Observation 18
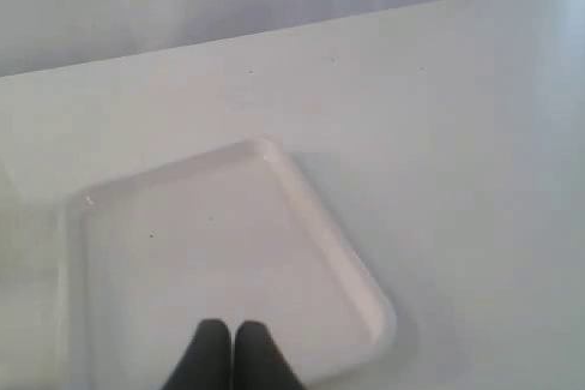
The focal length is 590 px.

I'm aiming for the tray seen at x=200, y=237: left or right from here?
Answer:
Left.
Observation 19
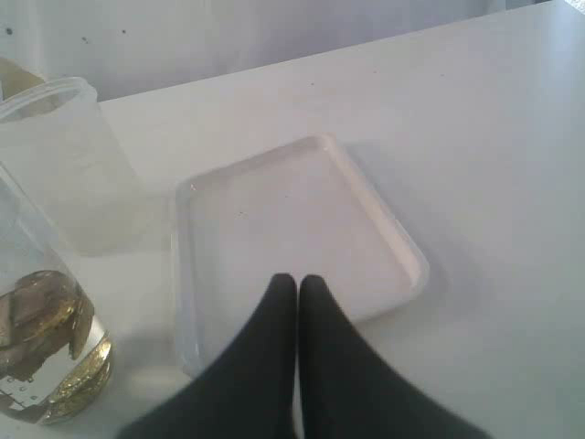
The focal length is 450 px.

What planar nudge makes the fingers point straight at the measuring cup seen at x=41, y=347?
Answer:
Left by 5.8 in, down by 4.0 in.
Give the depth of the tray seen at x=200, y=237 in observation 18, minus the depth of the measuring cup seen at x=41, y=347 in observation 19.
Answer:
6.2 in.
